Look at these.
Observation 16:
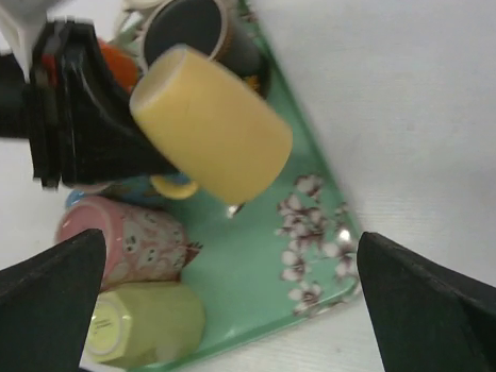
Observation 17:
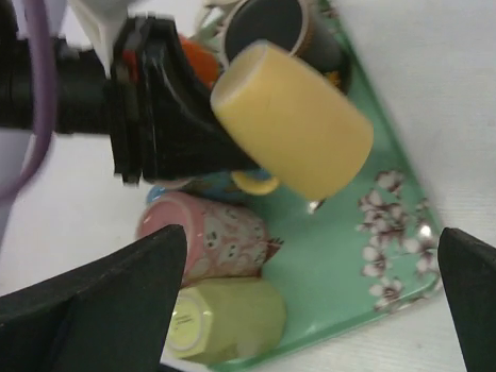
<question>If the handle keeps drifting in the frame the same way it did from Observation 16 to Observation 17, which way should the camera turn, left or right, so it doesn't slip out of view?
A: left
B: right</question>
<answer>B</answer>
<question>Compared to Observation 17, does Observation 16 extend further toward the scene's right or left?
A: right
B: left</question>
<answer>A</answer>
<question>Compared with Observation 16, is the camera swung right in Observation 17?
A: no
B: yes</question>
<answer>A</answer>
